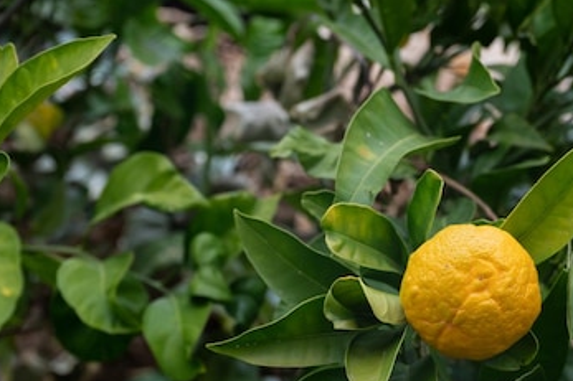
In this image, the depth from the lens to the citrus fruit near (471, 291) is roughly 63.6 centimetres.
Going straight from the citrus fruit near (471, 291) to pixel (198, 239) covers 29.7 centimetres.
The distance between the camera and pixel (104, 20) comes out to 106.5 centimetres.
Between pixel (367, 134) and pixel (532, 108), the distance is 16.7 centimetres.
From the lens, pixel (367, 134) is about 72.7 centimetres away.
